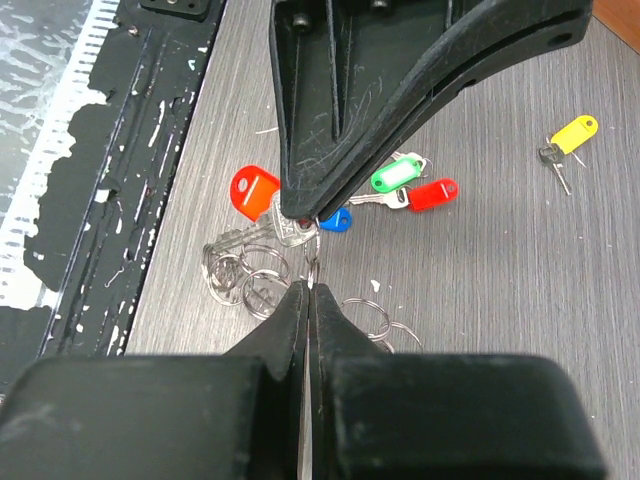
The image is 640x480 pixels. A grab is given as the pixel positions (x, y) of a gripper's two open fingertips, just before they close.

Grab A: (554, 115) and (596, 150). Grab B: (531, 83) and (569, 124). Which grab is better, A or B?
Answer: A

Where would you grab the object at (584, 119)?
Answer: [[555, 120], [587, 153]]

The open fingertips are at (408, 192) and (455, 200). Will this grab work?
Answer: No

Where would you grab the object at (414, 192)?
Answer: [[422, 175], [441, 218]]

